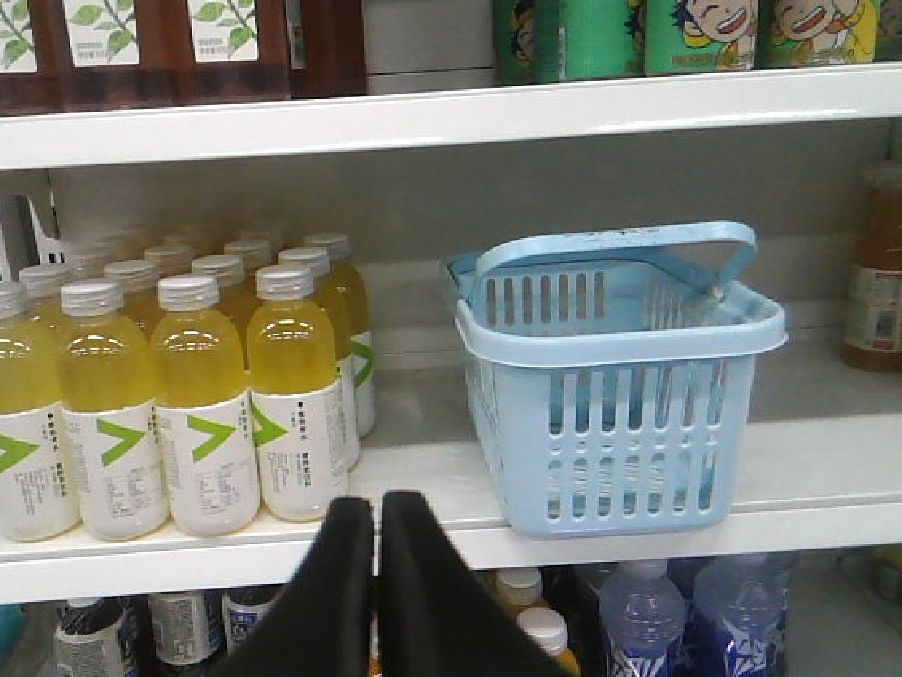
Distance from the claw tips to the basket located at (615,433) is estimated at 412 millimetres.
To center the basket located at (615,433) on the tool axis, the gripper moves 161 millimetres right and 161 millimetres down.
